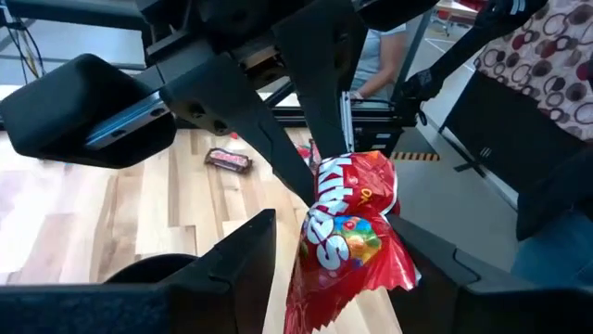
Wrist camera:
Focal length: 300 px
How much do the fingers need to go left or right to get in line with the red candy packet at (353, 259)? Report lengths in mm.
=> right 5mm
